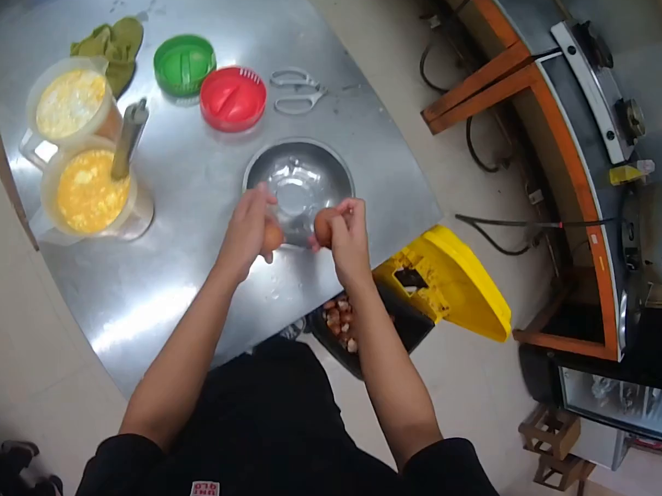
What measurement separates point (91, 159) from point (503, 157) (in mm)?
2072

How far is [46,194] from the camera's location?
0.311 metres

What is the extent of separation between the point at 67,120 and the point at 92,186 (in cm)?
10.7

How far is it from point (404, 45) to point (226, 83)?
1553mm

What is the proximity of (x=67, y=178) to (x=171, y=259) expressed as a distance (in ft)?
0.819

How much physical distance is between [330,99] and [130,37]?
1.481 feet

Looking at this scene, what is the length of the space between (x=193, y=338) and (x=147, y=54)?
1.897ft

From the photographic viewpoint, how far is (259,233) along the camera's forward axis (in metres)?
0.429

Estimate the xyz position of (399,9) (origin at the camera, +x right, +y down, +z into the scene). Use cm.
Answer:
(47.1, -141.2, 163.4)

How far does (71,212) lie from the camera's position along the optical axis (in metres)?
0.344

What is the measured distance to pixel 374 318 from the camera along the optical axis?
467 millimetres

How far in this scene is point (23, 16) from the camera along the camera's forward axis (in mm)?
403

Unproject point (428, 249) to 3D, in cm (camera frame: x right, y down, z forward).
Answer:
(30.0, 0.6, 100.8)

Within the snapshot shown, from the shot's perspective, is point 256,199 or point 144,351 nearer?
point 256,199

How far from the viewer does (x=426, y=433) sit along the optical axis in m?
0.411

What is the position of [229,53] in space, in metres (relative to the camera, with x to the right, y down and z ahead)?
(-0.198, -0.405, 0.593)

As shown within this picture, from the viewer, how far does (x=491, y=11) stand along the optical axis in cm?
96.7

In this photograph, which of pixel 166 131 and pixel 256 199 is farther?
pixel 166 131

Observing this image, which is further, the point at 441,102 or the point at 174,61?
the point at 441,102

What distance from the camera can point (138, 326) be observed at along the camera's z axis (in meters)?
0.523

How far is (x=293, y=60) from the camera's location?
25.09 inches

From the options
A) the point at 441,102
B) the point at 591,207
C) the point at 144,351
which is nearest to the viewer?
the point at 144,351

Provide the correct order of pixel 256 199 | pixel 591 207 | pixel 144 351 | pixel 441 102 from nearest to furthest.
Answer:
pixel 256 199
pixel 144 351
pixel 591 207
pixel 441 102
